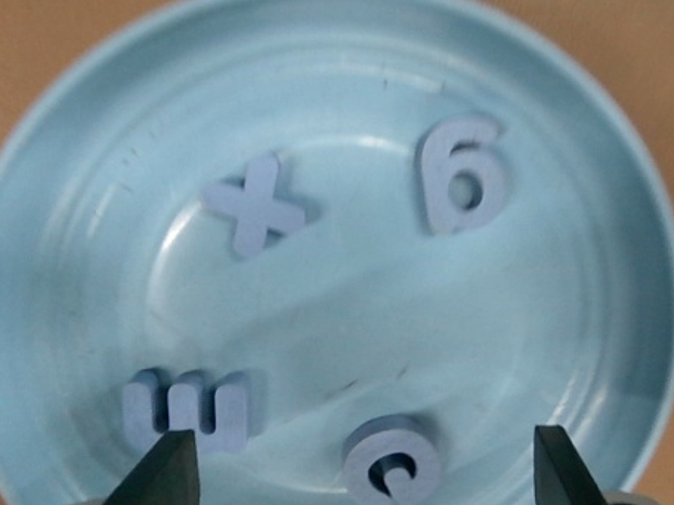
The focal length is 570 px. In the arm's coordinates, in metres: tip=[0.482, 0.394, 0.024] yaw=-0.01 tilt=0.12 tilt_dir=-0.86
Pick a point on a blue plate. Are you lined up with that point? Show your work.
Blue plate: at (543, 315)
Spot straight below the gripper: (364, 402)
Offset right in the image ≈ 0.058 m
Offset up in the image ≈ 0.027 m
Image right, in the arm's axes = (cos(yaw), sin(yaw)) = (cos(-0.01), sin(-0.01)) = (1.000, -0.010)
Image up, in the arm's axes = (-sin(yaw), cos(yaw)) = (0.010, 1.000)
Move = offset right × image right + offset up × image up = 0.058 × (1.000, -0.010) + 0.027 × (0.010, 1.000) = (0.058, 0.026) m
Target = tip + move = (0.482, 0.394) + (0.058, 0.026) = (0.540, 0.420) m
Length of the move = √(0.058² + 0.026²) = 0.064 m
Lined up (within 0.02 m)? 0.064 ≥ 0.02, so no
